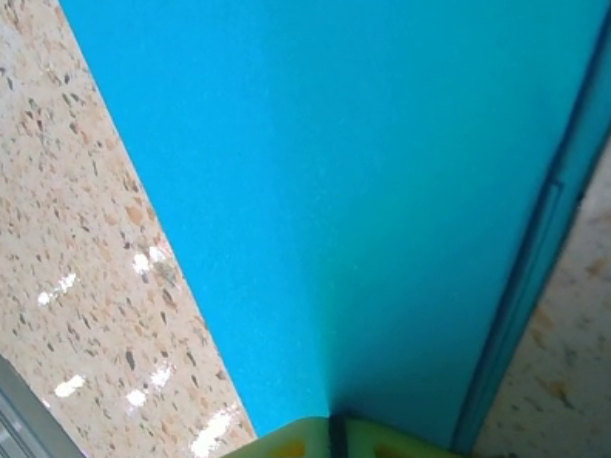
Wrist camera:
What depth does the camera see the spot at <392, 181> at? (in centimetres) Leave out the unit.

7.0

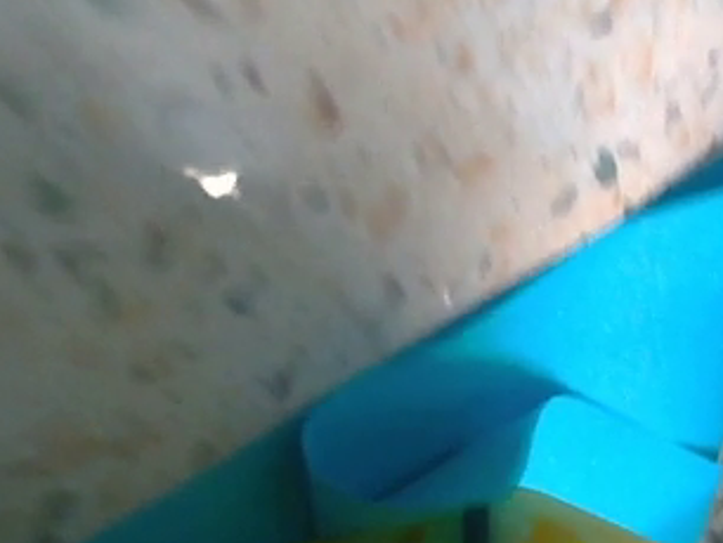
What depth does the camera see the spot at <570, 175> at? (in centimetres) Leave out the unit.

8.1

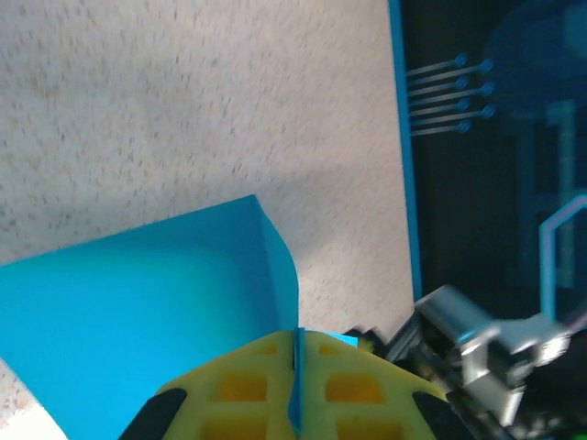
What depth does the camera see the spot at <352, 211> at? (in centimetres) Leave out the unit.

50.3

